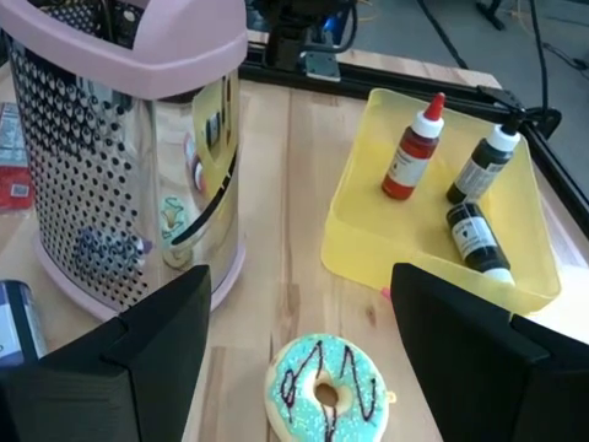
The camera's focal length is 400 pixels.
the spot at (168, 253) → the doughnut at pixel (327, 392) length (metres): 0.14
est. distance the spot at (423, 297) to the spot at (572, 55) (metres): 4.63
the doughnut at pixel (327, 392) observed depth (metres): 0.27
the spot at (204, 216) distance from the spot at (449, 314) (metres): 0.18
the spot at (168, 253) depth estimate (metres): 0.23
point-to-point distance the spot at (468, 134)–the spot at (86, 409) (metres): 0.52
shallower of the spot at (204, 216) and the spot at (468, 134): spot at (204, 216)
